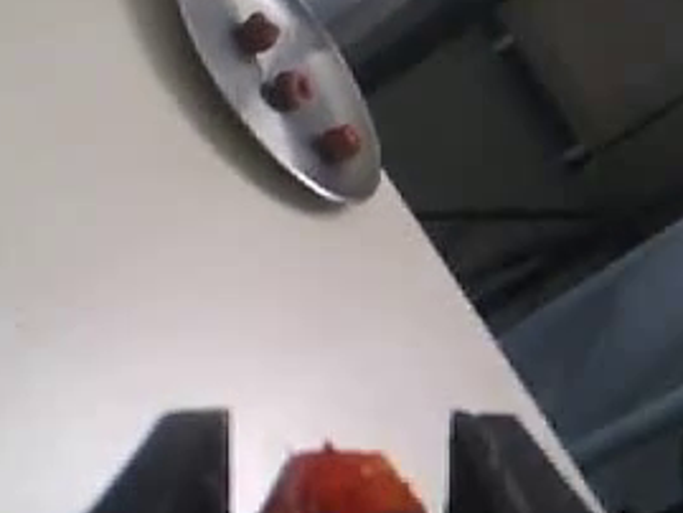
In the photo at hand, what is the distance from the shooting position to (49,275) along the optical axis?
50.7 centimetres

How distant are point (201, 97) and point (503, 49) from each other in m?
3.09

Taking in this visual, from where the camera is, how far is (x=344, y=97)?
33.03 inches

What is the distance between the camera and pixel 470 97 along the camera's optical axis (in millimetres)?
3580

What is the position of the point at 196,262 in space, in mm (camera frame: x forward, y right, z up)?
(601, -70, -3)

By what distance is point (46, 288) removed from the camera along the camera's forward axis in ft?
1.64

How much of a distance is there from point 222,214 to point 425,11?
1.80m

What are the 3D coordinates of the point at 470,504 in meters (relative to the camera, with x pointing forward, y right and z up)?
(0.106, 0.011, -0.020)

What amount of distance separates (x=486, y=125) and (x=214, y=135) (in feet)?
9.71

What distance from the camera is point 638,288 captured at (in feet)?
7.04

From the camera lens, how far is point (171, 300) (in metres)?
0.57

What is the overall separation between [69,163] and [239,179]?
0.457ft

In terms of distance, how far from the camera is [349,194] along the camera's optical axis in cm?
76.7

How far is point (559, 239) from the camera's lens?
2.31 meters

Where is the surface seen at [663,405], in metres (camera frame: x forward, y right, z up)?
(1.922, 0.489, -0.223)

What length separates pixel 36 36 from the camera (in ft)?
1.94

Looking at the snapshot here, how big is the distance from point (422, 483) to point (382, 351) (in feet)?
0.26

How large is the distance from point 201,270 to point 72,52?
0.13m
